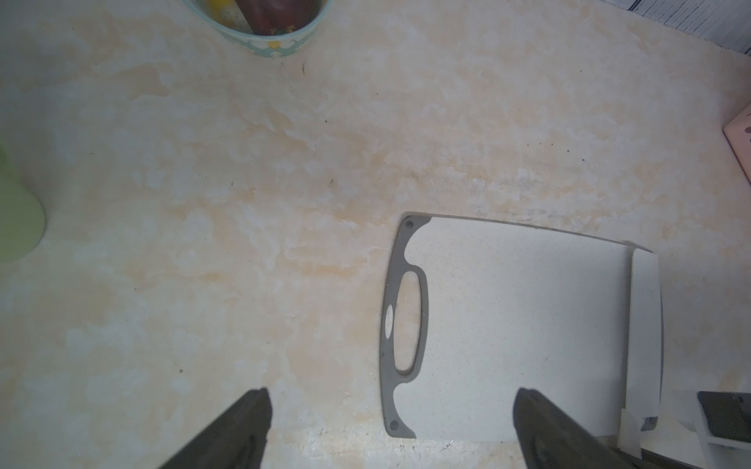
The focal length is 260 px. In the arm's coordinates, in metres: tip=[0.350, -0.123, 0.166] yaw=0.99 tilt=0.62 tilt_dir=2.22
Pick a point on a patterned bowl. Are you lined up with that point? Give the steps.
Patterned bowl: at (268, 40)
Spot straight below the gripper: (343, 321)
Offset right in the image: about -0.064 m
Offset up in the image: about 0.203 m
Image right, in the arm's axes = (cos(yaw), sin(yaw)) = (cos(0.99), sin(0.99)) = (0.549, 0.836)
Image up, in the arm's axes = (-sin(yaw), cos(yaw)) = (-0.836, 0.549)
Move = offset right * image right + offset up * image up = -0.064 * (0.549, 0.836) + 0.203 * (-0.836, 0.549) = (-0.205, 0.058) m
Target = tip + move = (0.350, -0.123) + (-0.205, 0.058) = (0.145, -0.065) m
Length of the move = sqrt((-0.205)^2 + 0.058^2) = 0.213 m
Lined up (within 0.02 m)? 0.213 >= 0.02, so no
